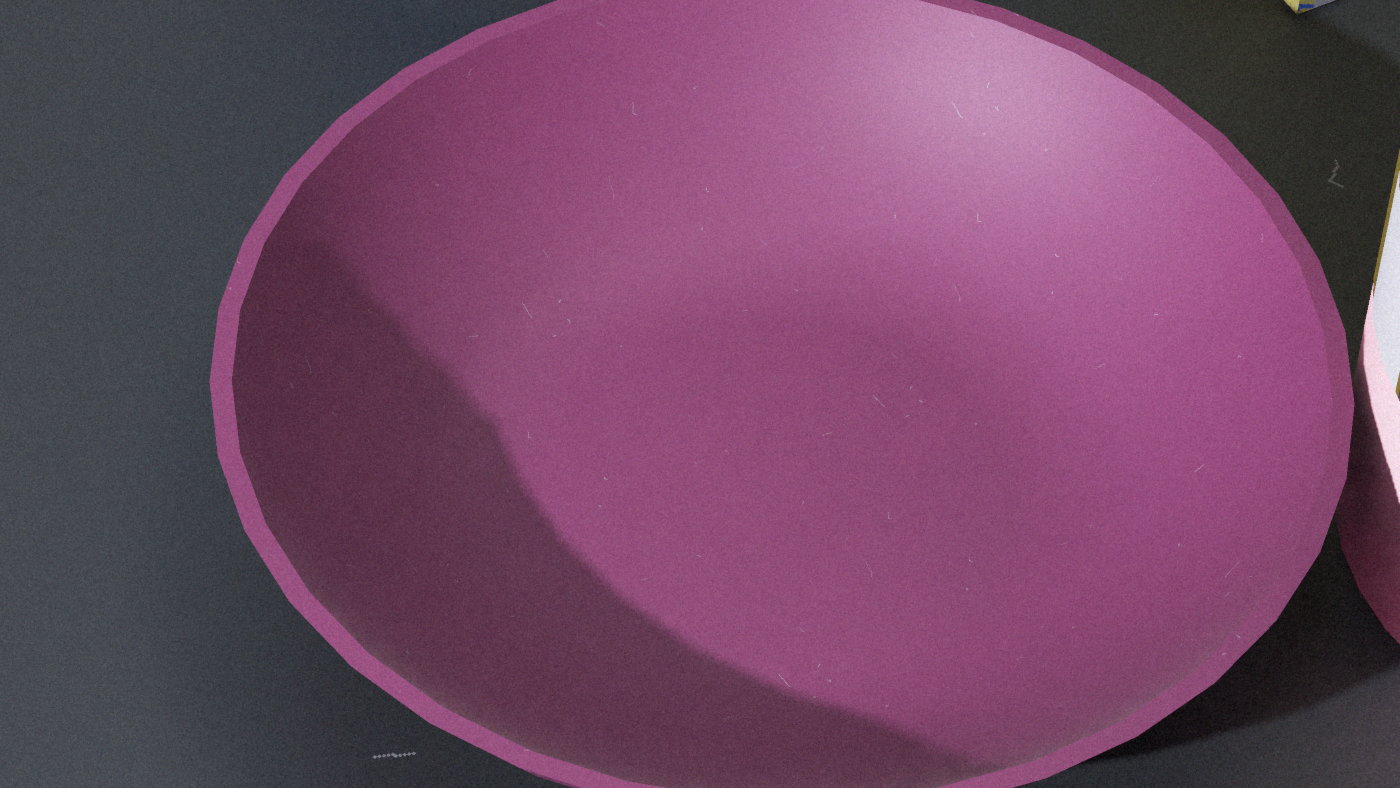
From where this photo was taken, how far away is the bowl at (782,394)?
A. 8.9 inches
B. 23.3 inches
C. 37.6 inches
D. 14.4 inches
=> B
From where this photo was taken, how far away is the spot at (1133,313)?
A. 47.9 inches
B. 23.3 inches
=> B
From where this photo was taken, how far away is the spot at (104,5)?
A. 25.6 inches
B. 52.4 inches
=> A
